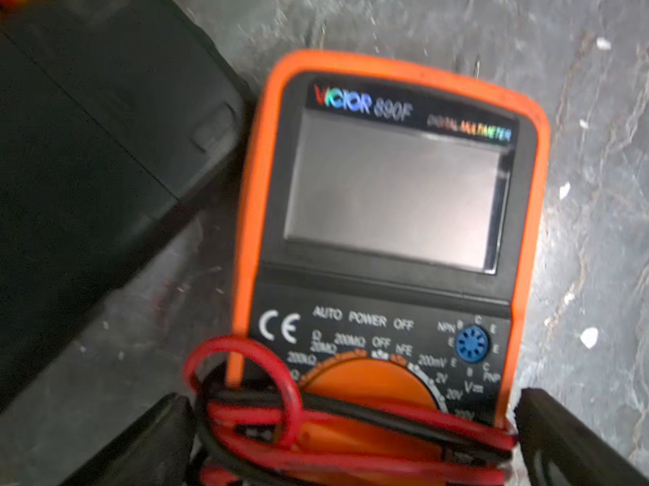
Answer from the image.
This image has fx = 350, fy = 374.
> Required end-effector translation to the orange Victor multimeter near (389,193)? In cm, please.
right by 0.9, up by 5.4, forward by 1.9
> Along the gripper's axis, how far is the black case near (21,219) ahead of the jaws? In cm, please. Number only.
1.6
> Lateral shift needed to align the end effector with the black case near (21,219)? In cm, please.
left by 8.4
